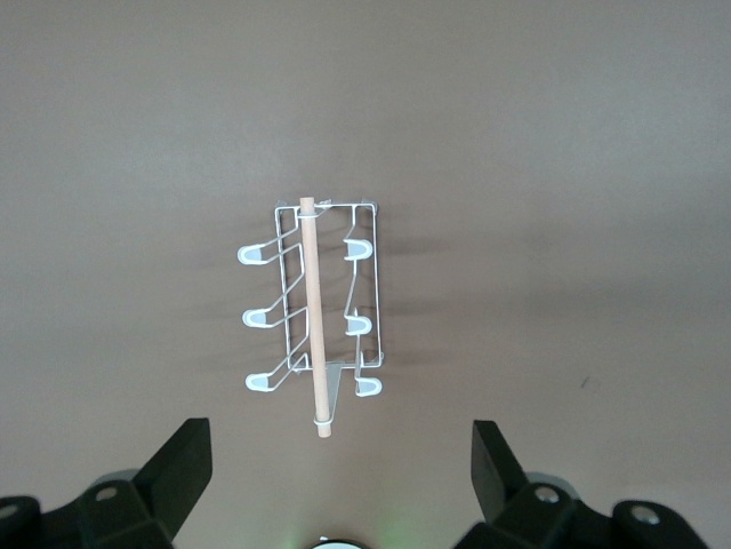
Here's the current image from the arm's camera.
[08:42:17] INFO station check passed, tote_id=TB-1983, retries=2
Estimate the camera's range to the spot at x=355, y=325. Use mm. Digits only.
460
How much is the distance from the spot at x=355, y=325 to the surface at x=355, y=207? Use mm. Digits only.
192
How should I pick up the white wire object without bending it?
Grip it gently by its sturdier outer frame or the rod, and avoid squeezing the thin wire arms.
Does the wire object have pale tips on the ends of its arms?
Yes, the looped ends of its arms have pale, rounded tips.
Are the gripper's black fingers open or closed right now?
The gripper's black fingers are open, with a wide gap between them.
How far off is the surface at x=366, y=456 from whoever took this picture? Use mm. Digits only.
665
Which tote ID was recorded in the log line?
The recorded tote ID was TB-1983.
Work out which of the surface at x=275, y=495 and the surface at x=355, y=207 is closer to the camera.
surface at x=355, y=207
